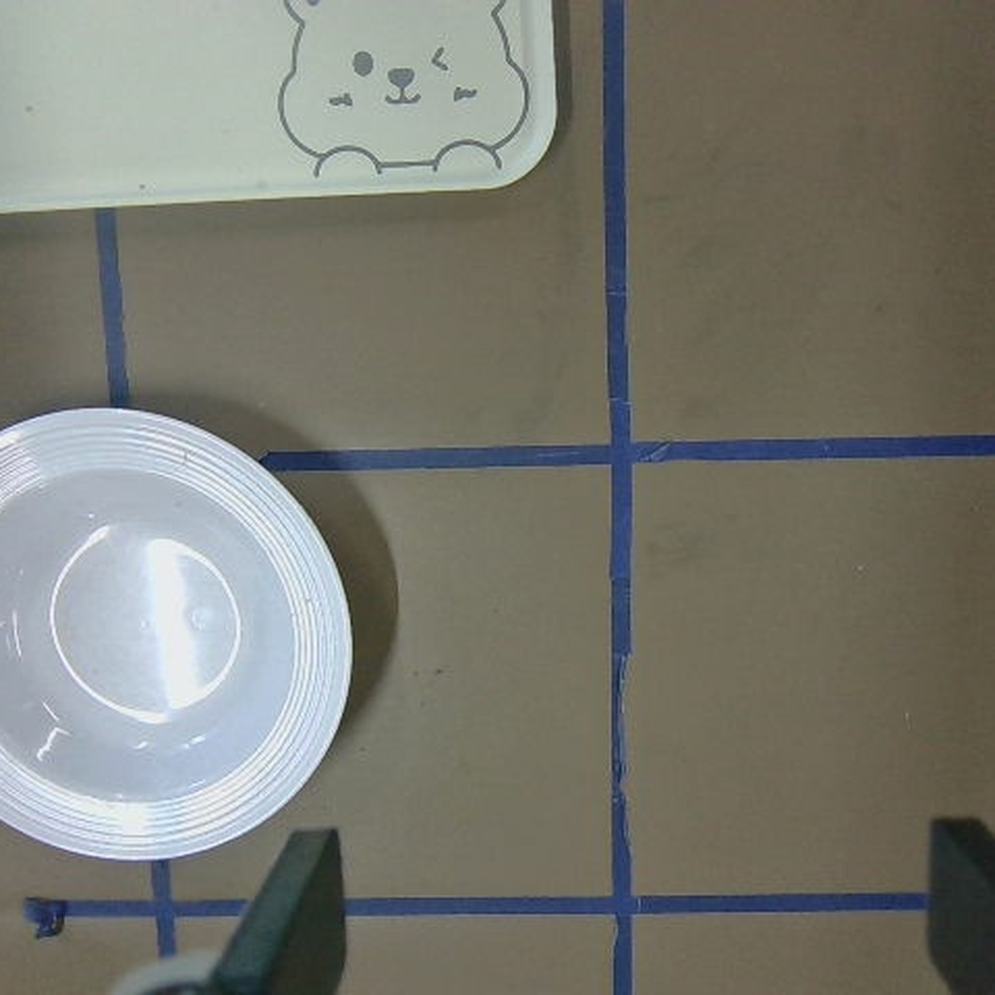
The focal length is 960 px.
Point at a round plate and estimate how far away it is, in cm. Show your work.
Position in the image: (123, 627)
Edge pixels: (120, 411), (120, 857)
Size in the image = 857 - 411 = 446 px
True size: about 22.2 cm
Depth = focal length * true size / size in the image = 960 * 22.2 / 446 = 47.8 cm
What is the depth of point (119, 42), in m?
0.448
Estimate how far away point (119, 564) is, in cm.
48.1
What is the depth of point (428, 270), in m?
0.463
